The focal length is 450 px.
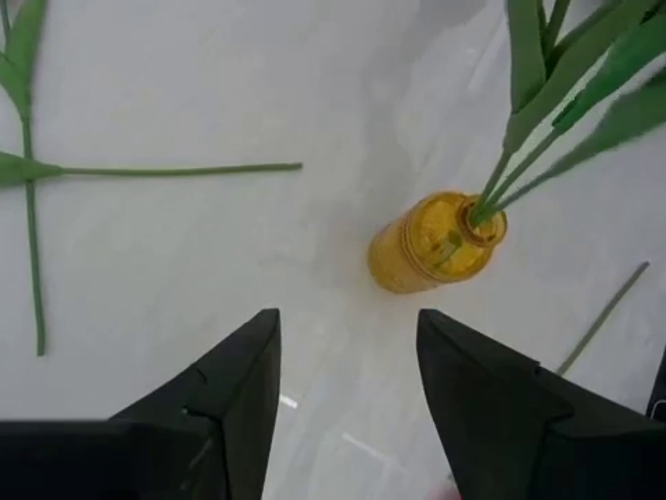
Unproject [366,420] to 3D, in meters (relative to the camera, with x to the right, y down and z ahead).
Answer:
(0.027, 0.138, 0.365)

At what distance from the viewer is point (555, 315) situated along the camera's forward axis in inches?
16.93

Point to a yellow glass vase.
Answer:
[433, 243]

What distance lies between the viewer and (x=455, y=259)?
0.301 metres

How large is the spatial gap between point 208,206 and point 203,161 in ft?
0.128

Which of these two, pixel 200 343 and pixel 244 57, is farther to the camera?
pixel 244 57

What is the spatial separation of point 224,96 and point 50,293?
0.697ft

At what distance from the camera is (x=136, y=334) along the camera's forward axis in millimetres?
332

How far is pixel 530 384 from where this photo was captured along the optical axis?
70 millimetres

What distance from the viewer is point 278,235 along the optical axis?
0.376 metres

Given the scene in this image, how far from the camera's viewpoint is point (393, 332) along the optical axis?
386 mm

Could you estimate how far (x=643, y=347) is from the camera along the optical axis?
1.469 ft

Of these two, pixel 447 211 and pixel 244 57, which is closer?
pixel 447 211

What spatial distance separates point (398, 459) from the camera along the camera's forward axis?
0.366 metres

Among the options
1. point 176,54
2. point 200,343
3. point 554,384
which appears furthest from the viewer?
point 176,54

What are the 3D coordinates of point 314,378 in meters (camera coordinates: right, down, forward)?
(-0.016, 0.103, 0.361)

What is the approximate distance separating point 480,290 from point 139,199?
12.05 inches
